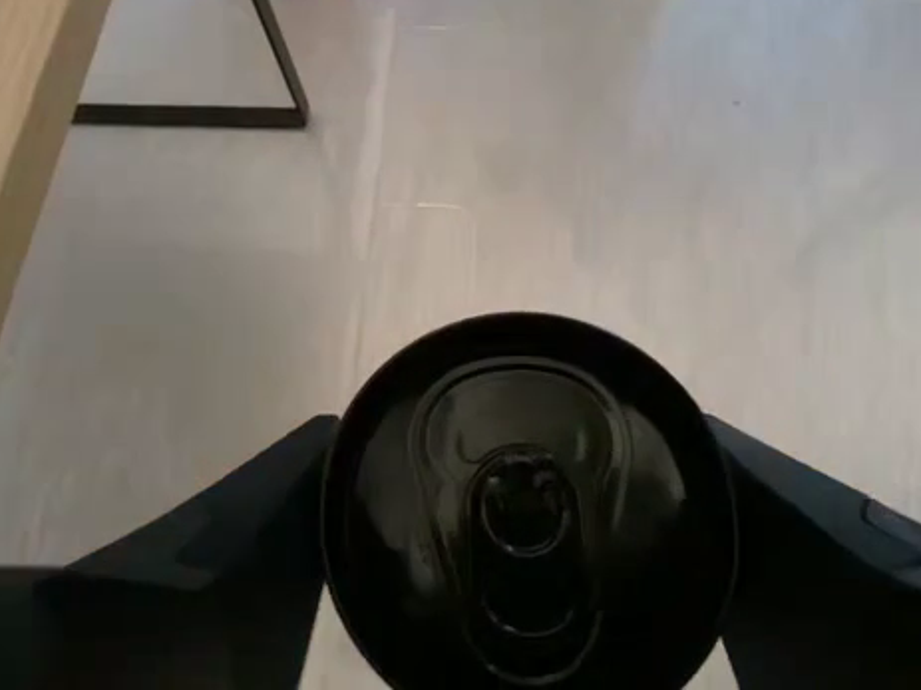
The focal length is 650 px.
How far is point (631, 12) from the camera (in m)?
0.302
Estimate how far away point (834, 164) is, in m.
0.266
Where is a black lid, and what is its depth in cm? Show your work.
Position in the image: (530, 529)
Edge pixels: (324, 502), (728, 498)
Size in pixels = √((728 − 324)² + (502 − 498)²) = 404 px
Actual size ≈ 5.2 cm
Distance from the camera = focal length × actual size ÷ size in pixels = 650 × 5.2 ÷ 404 = 8.4 cm
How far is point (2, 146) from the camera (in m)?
0.123
